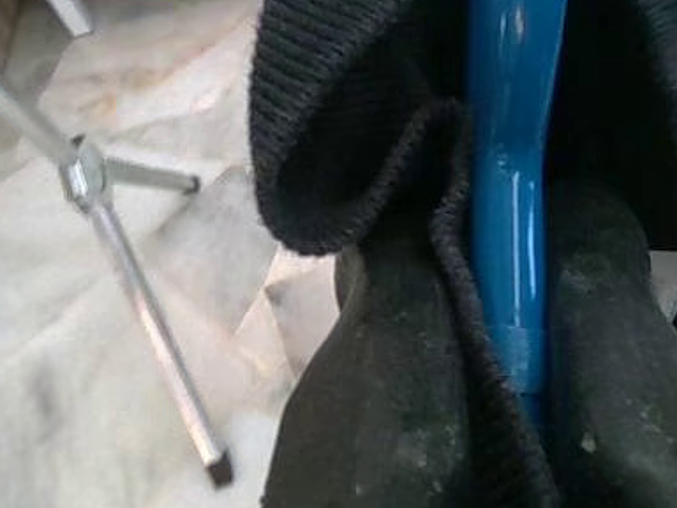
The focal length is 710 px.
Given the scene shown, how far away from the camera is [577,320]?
6.5 cm

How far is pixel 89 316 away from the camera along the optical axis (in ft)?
3.24

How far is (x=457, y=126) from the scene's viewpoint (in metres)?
0.08

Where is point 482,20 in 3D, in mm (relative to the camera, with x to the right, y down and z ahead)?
(15, -25, 73)

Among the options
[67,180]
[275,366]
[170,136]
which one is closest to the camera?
[67,180]

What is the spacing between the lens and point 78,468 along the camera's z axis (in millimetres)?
875

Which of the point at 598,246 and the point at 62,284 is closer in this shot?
the point at 598,246

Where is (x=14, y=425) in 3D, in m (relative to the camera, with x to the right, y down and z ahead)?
(-0.385, 0.205, 0.925)

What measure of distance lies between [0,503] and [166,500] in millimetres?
198

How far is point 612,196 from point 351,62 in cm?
3.5

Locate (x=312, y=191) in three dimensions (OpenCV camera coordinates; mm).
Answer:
(-3, -7, 78)

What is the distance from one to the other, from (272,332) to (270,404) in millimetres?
95

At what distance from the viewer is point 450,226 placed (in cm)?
7.4

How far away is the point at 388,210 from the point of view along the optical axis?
0.262 feet

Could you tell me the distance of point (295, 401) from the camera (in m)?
0.07

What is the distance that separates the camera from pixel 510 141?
2.93 inches

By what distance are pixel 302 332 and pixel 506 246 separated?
0.83 meters

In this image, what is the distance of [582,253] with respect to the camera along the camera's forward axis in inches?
2.88

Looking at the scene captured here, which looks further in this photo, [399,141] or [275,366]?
[275,366]

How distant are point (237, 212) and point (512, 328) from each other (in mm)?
978

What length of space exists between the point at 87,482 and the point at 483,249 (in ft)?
2.90

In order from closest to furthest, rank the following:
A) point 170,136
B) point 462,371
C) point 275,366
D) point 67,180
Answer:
1. point 462,371
2. point 67,180
3. point 275,366
4. point 170,136
